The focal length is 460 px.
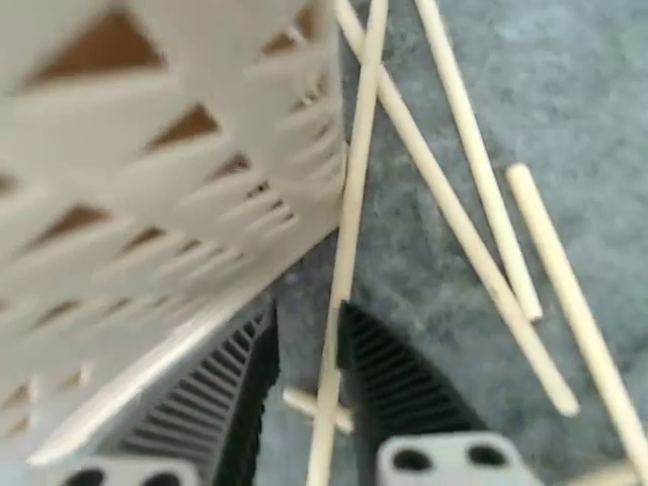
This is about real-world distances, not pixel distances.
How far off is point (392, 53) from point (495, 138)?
4.4 centimetres

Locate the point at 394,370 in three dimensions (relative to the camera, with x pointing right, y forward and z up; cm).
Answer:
(1.6, 10.0, -2.7)

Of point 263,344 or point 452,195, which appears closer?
point 263,344

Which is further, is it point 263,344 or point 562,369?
point 562,369

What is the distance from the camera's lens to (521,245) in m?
0.140

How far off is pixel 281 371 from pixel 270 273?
1.24 inches

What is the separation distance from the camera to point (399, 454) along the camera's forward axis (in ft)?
0.242

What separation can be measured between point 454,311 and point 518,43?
0.291ft

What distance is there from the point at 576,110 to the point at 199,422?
0.139 m

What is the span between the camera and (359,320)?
4.76 inches

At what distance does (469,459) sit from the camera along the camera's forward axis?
74mm

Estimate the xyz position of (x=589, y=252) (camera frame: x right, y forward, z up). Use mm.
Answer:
(80, 138, -2)

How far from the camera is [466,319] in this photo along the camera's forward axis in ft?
0.455

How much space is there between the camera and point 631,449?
130 mm

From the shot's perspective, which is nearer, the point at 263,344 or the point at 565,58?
the point at 263,344

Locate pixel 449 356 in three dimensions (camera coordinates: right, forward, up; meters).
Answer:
(0.038, 0.138, -0.034)

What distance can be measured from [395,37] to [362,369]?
0.110 meters

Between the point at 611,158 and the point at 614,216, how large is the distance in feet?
0.059

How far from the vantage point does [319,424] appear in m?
0.140

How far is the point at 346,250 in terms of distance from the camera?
0.143 meters

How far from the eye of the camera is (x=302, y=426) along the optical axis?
14.2 centimetres
